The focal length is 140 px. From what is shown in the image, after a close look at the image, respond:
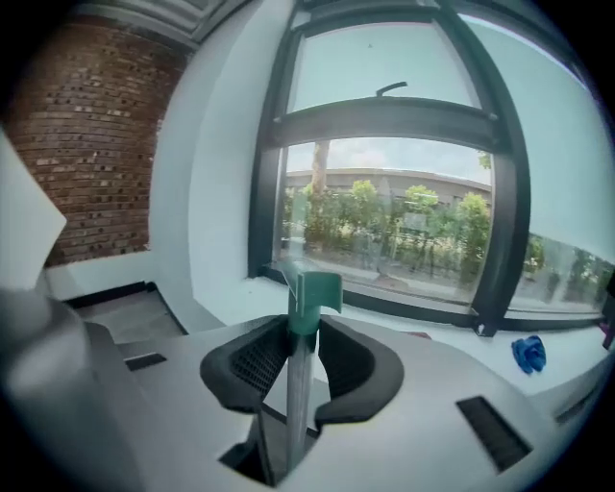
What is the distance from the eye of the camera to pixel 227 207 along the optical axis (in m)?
0.478

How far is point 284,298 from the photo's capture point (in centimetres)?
47.7

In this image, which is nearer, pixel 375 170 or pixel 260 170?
pixel 375 170

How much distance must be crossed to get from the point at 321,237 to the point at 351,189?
8.61 inches

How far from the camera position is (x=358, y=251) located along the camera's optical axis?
520 mm

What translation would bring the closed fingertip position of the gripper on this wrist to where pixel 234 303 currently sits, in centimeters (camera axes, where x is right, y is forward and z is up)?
(-21.3, 30.7, -13.6)

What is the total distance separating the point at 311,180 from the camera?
0.563 m

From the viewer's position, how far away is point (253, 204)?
566mm

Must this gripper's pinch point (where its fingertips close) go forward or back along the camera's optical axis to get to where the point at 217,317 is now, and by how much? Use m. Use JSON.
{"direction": "forward", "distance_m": 0.230}

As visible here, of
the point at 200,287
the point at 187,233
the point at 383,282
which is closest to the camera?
the point at 187,233

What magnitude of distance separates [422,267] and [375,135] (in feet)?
1.613

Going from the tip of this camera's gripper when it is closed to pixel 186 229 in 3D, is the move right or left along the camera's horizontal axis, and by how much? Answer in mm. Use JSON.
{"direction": "left", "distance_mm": 355}

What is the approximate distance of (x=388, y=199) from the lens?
44.3 centimetres

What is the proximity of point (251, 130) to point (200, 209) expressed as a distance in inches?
15.14

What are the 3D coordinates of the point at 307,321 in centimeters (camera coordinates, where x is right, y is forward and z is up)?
(0.2, 9.2, -5.3)

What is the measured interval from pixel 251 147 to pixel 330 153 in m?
0.320

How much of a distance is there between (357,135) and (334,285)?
57.5 cm

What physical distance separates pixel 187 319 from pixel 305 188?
770 mm

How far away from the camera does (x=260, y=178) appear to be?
0.552 meters

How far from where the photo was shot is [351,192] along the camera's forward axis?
19.66 inches

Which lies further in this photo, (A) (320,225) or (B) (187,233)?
(A) (320,225)

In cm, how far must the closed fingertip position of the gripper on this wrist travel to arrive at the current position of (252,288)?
47.3

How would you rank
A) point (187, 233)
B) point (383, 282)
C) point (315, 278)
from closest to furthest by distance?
point (315, 278)
point (187, 233)
point (383, 282)

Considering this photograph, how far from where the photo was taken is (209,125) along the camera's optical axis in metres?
0.331

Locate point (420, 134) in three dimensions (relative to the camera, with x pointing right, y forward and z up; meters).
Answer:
(0.378, 0.328, 0.359)

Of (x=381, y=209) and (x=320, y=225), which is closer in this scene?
(x=381, y=209)

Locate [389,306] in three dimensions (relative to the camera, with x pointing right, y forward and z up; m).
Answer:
(0.264, 0.391, -0.194)
